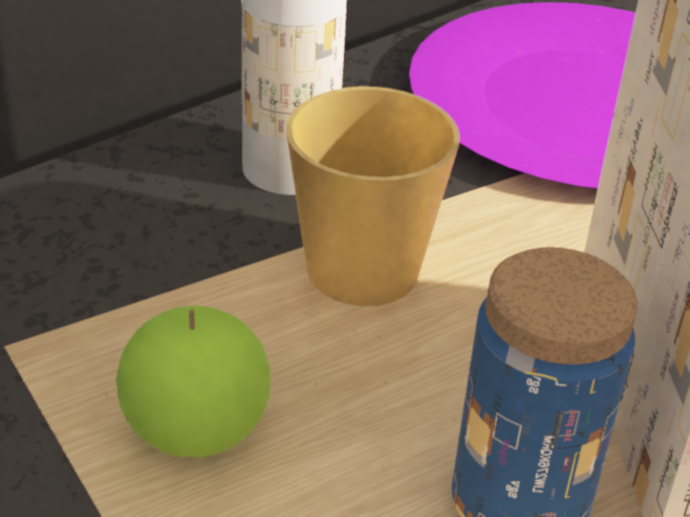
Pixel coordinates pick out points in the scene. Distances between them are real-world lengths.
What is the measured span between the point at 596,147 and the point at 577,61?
115mm

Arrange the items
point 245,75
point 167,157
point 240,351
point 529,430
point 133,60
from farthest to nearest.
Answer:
point 133,60, point 167,157, point 245,75, point 240,351, point 529,430

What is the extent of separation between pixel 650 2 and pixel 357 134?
0.196m

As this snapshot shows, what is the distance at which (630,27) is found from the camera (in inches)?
36.12

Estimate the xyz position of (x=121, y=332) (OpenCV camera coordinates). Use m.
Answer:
(-0.118, 0.039, 0.642)

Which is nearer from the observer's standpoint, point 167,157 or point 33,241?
point 33,241

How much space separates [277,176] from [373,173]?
0.076 m

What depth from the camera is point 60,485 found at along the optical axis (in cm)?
56.0

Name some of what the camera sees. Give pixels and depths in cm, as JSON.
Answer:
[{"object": "jar", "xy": [543, 385], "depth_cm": 47.4}]

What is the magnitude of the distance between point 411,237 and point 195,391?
161mm

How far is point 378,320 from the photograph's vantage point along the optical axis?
659mm

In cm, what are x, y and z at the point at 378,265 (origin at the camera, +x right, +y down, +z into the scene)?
(1.8, 0.4, 64.5)

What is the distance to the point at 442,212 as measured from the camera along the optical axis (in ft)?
2.431

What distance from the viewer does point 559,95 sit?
33.48 inches

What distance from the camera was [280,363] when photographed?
0.630 m

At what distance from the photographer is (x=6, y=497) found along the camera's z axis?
553 mm

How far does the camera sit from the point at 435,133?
660 millimetres

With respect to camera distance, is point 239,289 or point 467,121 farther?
point 467,121
